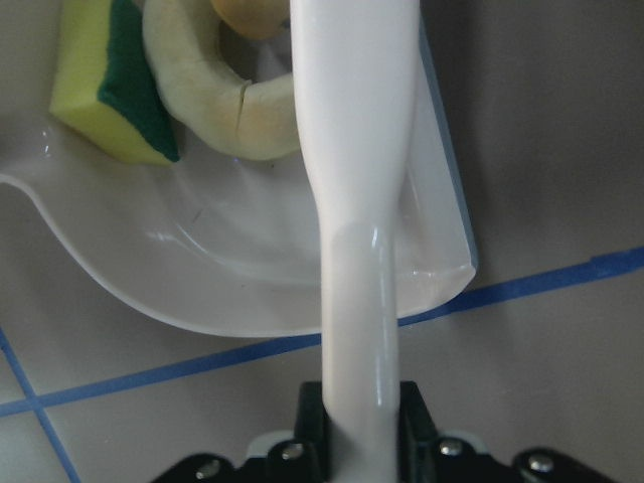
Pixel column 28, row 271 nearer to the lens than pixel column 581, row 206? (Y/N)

N

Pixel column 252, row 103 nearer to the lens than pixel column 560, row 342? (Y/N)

Y

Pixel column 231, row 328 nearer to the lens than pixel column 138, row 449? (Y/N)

Y

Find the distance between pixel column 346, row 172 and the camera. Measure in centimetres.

14 centimetres

